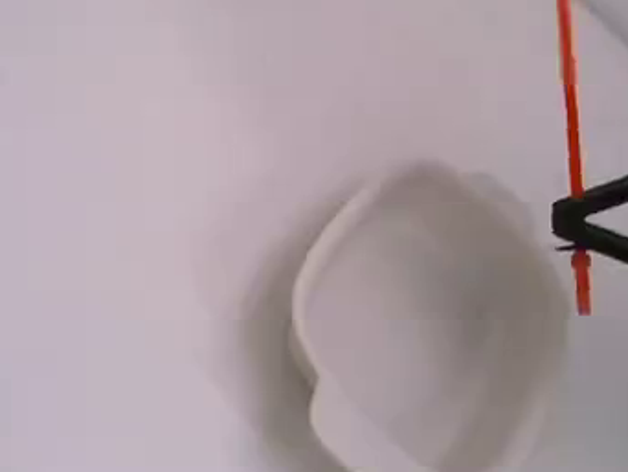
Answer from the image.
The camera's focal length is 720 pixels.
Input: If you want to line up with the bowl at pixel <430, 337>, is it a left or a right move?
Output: Right.
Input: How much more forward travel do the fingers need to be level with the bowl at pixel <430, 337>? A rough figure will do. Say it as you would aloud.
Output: Two hundred fifty-five millimetres.
